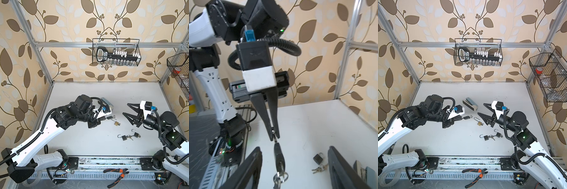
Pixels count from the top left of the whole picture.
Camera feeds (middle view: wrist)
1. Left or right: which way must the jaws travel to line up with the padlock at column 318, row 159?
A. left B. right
B
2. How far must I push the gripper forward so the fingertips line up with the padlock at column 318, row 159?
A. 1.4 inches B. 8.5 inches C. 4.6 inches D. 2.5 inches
B
